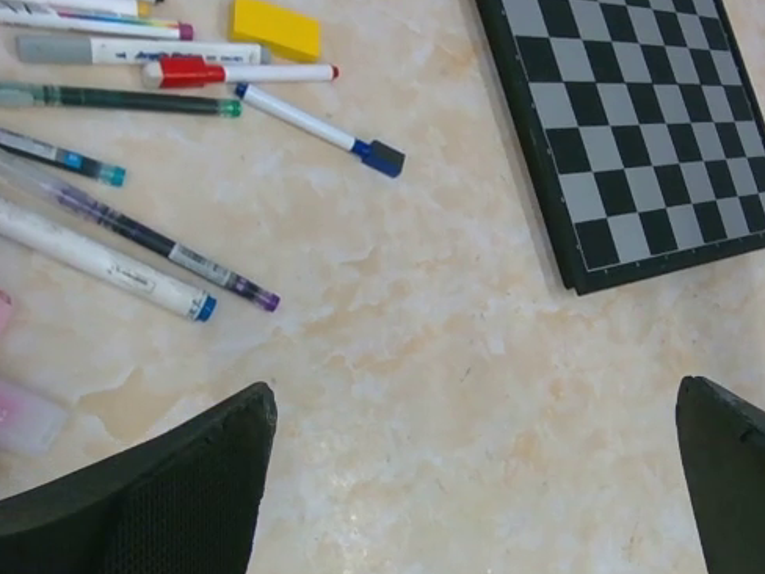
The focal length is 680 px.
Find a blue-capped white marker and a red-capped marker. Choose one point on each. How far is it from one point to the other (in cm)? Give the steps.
Blue-capped white marker: pixel (383, 157), depth ≈ 41.1 cm
Red-capped marker: pixel (171, 71), depth ≈ 34.7 cm
Difference in the image plane ≈ 10.5 cm
Depth difference = 41.1 - 34.7 = 6.4 cm
Distance = √(difference in the image plane² + depth difference²) = √(10.5² + 6.4²) = 12.3 cm
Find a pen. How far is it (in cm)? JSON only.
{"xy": [32, 179], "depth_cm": 30.5}
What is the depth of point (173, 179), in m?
0.348
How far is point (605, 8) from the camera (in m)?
0.558
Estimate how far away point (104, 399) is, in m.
0.307
